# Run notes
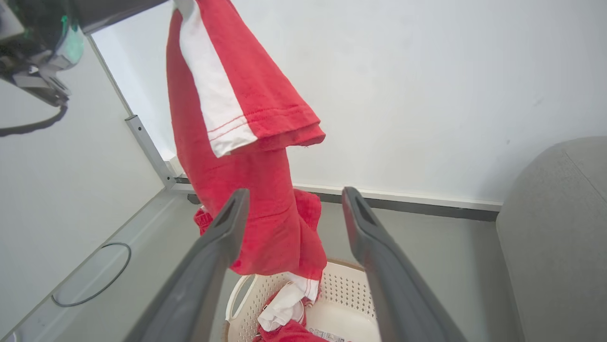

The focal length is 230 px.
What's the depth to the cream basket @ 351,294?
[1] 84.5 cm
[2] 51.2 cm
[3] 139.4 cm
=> 2
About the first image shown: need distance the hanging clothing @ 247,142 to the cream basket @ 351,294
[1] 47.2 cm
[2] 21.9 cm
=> 1
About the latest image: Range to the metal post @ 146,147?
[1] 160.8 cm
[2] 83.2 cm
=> 2
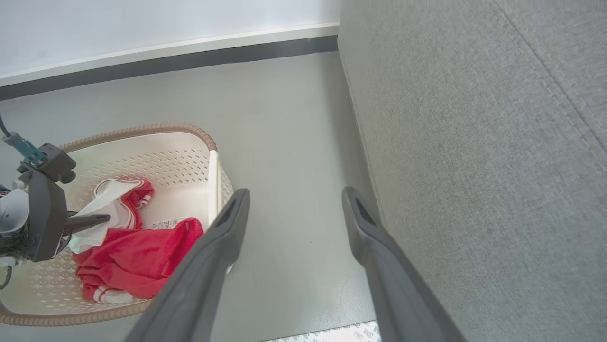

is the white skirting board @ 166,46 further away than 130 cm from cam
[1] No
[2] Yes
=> 1
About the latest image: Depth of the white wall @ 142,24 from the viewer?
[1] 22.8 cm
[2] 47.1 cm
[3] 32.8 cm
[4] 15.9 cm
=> 2
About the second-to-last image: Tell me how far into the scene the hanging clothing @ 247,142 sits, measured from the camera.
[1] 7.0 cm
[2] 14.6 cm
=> 2
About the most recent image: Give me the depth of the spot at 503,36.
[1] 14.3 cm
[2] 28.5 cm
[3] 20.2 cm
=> 1
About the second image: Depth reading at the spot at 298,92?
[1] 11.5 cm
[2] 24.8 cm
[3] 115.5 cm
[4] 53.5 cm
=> 4
